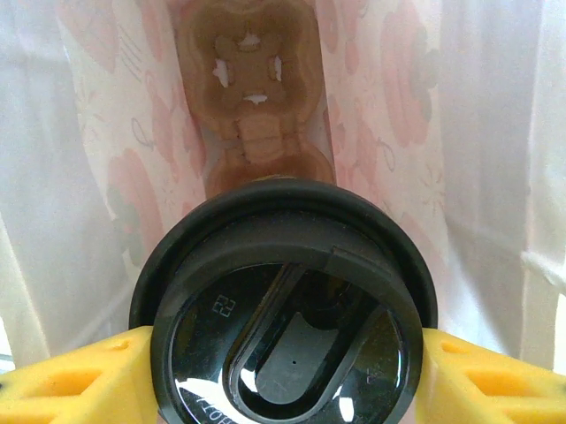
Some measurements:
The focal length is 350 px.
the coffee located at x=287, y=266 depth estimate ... 7.9 centimeters
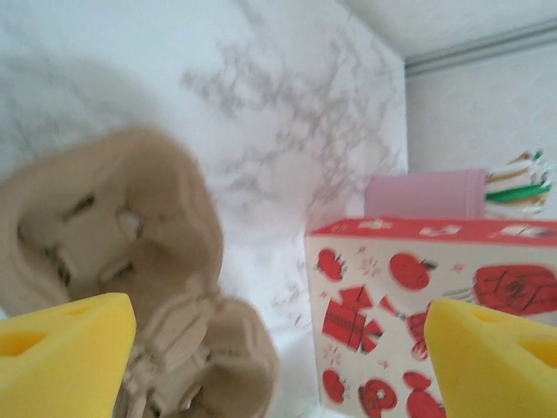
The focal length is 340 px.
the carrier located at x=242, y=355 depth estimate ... 23.1 centimeters
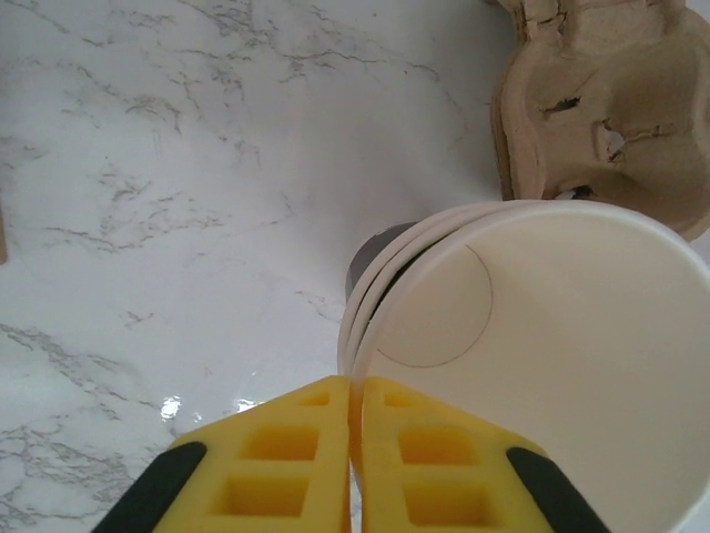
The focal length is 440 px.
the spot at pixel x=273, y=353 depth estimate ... 22.9 centimeters
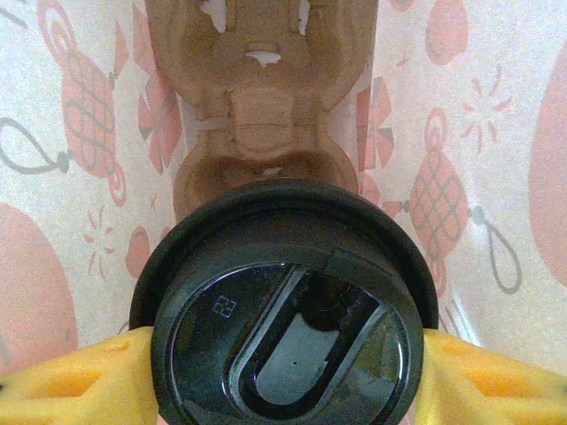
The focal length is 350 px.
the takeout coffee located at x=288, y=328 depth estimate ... 8.1 centimeters
